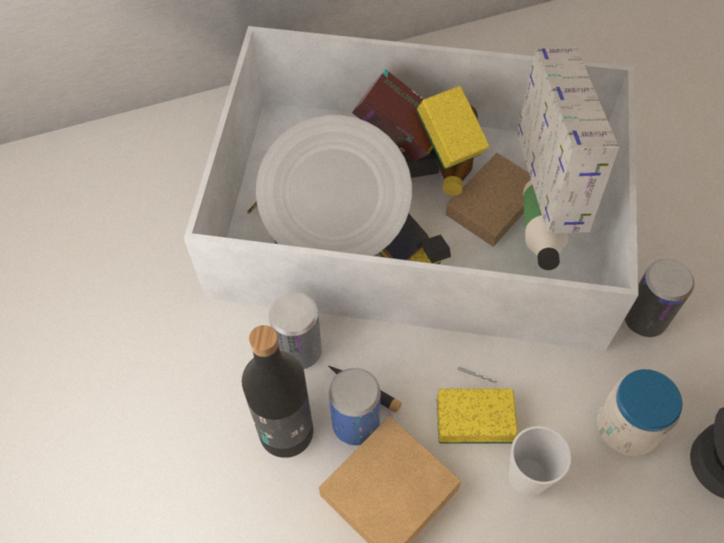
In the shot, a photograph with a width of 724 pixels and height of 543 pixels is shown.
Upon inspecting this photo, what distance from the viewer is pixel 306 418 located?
1.07 meters

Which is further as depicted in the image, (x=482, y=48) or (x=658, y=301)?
(x=482, y=48)

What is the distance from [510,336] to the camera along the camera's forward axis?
1.22 metres

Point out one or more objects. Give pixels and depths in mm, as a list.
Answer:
- can (660, 297): 1127 mm

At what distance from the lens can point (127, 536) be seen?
3.568 ft

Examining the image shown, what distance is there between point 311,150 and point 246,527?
1.770ft

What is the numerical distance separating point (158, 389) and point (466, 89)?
2.208ft

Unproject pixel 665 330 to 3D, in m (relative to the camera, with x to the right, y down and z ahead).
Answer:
(0.449, 0.087, 1.233)

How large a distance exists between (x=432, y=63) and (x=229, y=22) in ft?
1.12

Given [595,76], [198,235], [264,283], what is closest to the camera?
[198,235]

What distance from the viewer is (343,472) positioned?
1084 mm

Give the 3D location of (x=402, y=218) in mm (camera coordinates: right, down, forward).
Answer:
(59, -77, 1208)

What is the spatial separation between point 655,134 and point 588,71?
22.1 centimetres

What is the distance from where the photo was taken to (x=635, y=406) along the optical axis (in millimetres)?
1060

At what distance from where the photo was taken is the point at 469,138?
123.3cm

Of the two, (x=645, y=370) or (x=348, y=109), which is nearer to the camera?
(x=645, y=370)

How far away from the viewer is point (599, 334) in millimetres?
1175

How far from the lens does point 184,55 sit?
138.7cm
